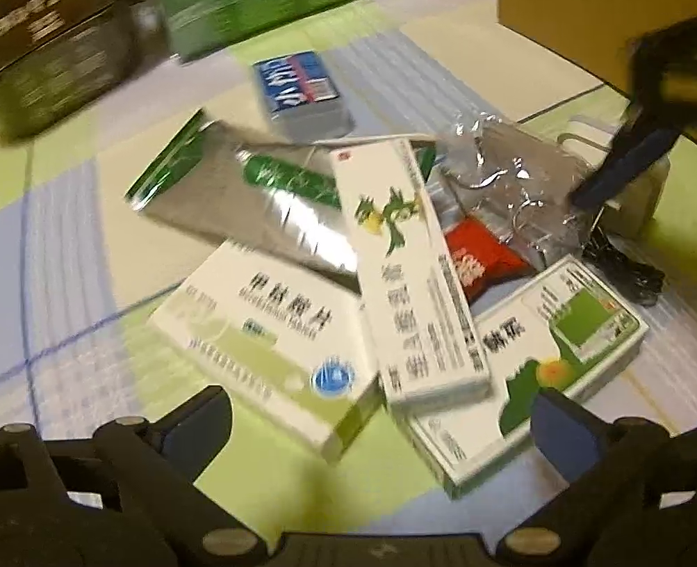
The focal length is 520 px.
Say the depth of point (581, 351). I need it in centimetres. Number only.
19.6
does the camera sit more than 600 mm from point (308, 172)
No
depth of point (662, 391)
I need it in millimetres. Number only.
210
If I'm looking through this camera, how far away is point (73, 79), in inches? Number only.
15.7
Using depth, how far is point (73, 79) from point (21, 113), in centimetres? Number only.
5.9
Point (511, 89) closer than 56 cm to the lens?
Yes
